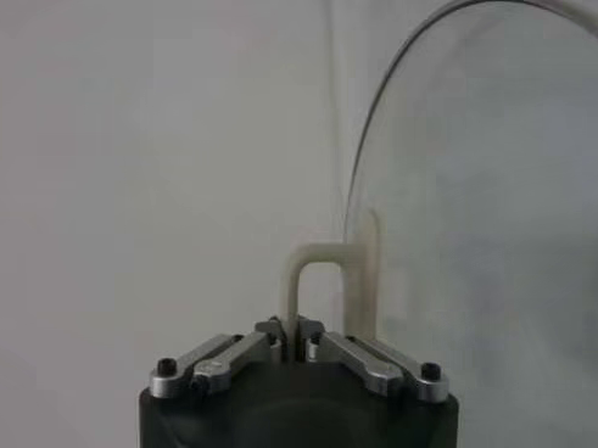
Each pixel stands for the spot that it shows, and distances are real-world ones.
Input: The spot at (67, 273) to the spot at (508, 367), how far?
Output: 50.9 centimeters
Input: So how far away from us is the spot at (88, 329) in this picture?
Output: 51.3 centimeters
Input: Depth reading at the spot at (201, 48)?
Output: 52.0 centimeters
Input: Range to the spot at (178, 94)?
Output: 51.9 centimeters
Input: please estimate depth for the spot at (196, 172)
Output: 52.2 centimeters
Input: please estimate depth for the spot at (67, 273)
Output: 51.0 centimeters
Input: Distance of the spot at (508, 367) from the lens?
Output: 22.5 centimeters
